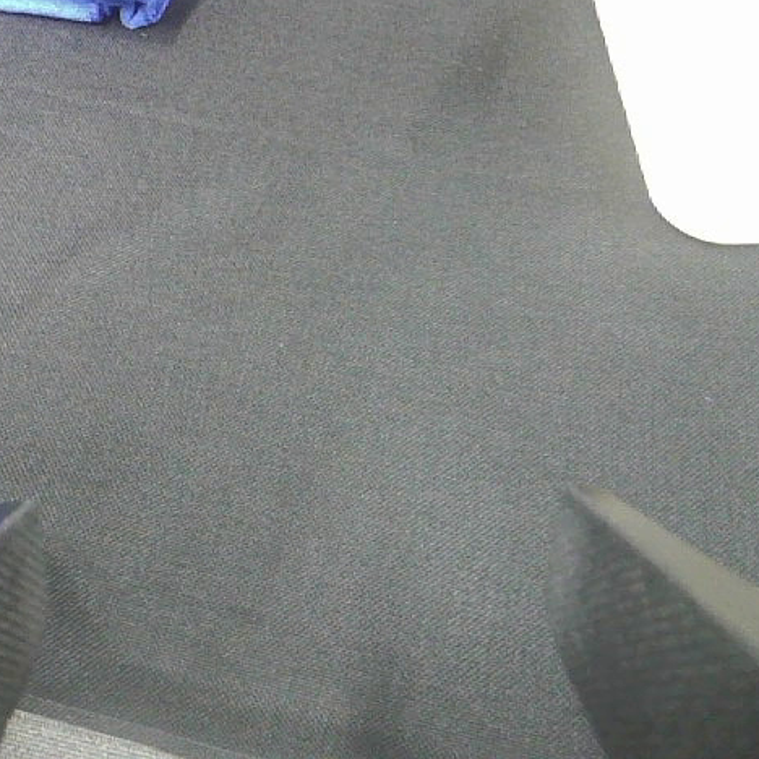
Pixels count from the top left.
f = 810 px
fingertips to the towel located at (73, 7) along approach axis:
38.5cm
gripper aim correction toward the towel located at (73, 7):
11.0cm to the left, then 8.5cm up
